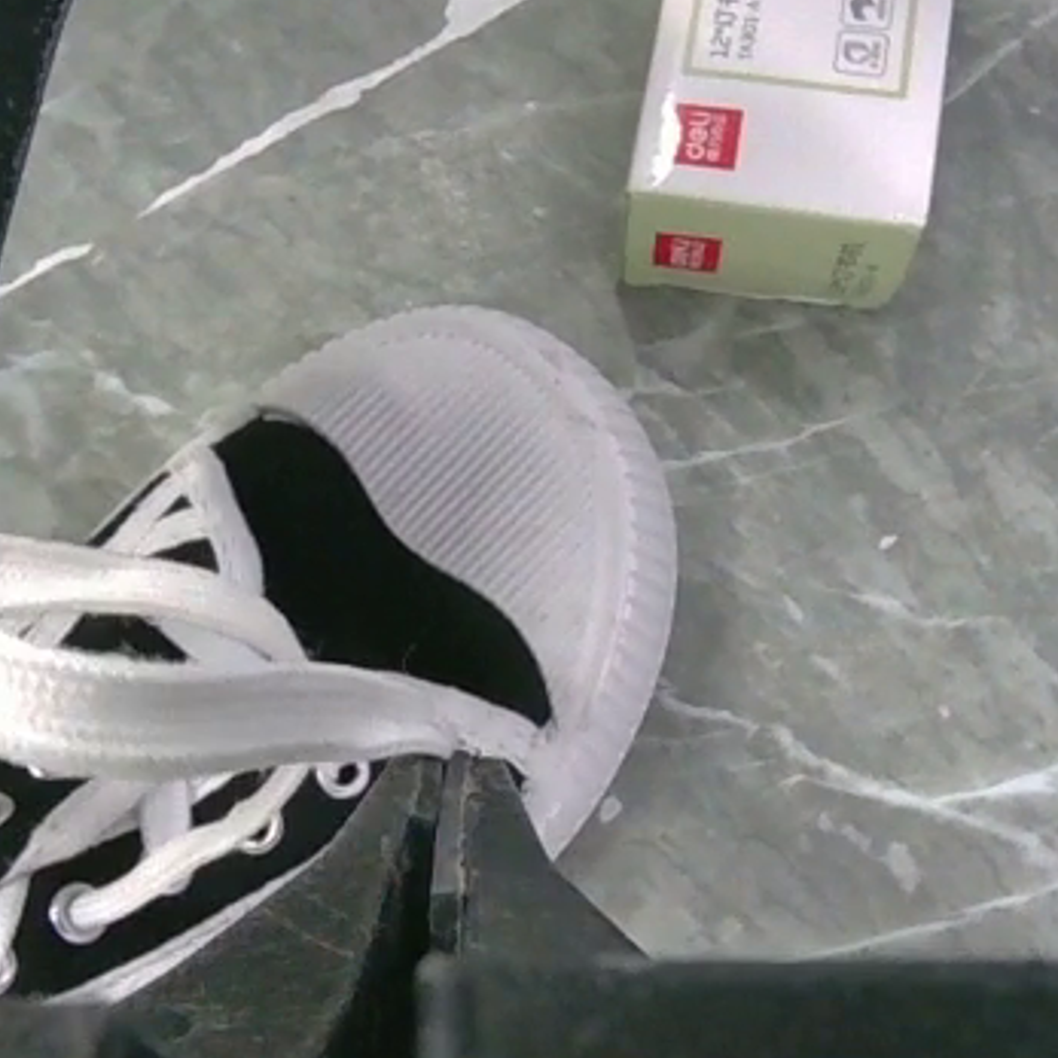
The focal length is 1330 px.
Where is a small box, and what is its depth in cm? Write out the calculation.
Location: (806, 16)
Opposite edges: (652, 79), (940, 108)
Size in the image = √((940 − 652)² + (108 − 79)²) = 289 px
Actual size ≈ 5.3 cm
Distance = focal length × actual size ÷ size in the image = 1330 × 5.3 ÷ 289 = 24.4 cm
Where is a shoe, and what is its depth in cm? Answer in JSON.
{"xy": [376, 586], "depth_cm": 21.9}
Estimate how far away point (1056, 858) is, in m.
0.242
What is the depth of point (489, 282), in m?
0.277
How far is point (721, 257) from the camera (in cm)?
25.4
